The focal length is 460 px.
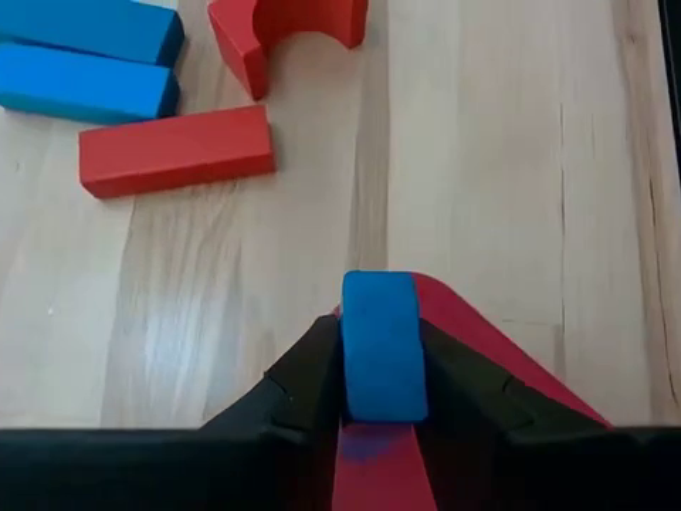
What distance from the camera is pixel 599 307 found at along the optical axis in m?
0.19

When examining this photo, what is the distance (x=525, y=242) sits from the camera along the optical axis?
192 millimetres

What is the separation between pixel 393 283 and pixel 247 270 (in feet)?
0.33

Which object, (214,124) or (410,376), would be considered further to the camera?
(214,124)

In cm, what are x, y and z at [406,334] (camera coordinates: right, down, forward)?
(1.3, 1.5, 8.9)

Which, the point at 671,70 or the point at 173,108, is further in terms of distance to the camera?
the point at 671,70

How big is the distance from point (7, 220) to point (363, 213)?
0.14 metres

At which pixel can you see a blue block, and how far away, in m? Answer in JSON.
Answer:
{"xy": [380, 334], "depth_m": 0.086}

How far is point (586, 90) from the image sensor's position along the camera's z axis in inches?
8.38

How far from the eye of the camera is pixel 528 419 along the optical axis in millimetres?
61

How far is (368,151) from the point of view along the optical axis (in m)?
0.20

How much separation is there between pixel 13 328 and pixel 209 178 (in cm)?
9.3

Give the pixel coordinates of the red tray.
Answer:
(477, 335)

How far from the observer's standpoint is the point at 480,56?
0.21 meters

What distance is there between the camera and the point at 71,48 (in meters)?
0.18

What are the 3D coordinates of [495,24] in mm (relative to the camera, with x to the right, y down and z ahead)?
(73, -108, 218)

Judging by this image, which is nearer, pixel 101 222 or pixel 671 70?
pixel 101 222

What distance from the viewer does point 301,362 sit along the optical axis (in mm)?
78

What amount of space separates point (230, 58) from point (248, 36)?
18 millimetres
